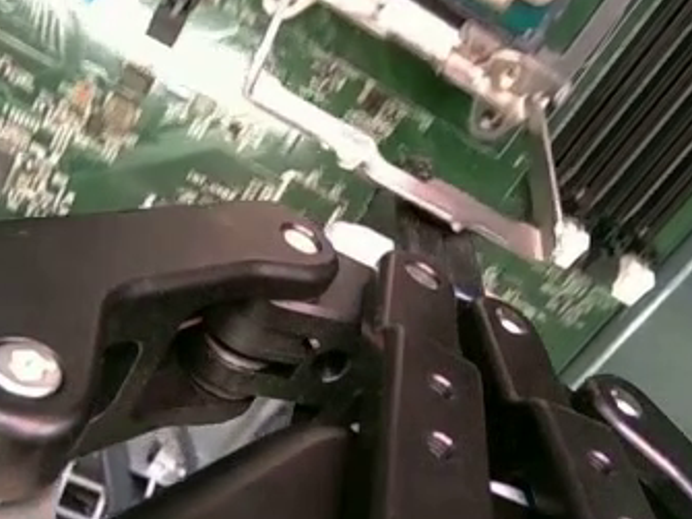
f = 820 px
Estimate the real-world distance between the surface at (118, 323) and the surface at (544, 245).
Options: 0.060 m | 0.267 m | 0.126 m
0.126 m
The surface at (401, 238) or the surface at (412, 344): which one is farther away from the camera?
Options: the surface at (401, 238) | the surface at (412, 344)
the surface at (401, 238)
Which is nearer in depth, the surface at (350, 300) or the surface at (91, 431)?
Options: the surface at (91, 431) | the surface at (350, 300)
the surface at (91, 431)
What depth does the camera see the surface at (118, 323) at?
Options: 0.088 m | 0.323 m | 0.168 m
0.088 m
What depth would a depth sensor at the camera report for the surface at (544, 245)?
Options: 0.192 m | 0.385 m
0.192 m
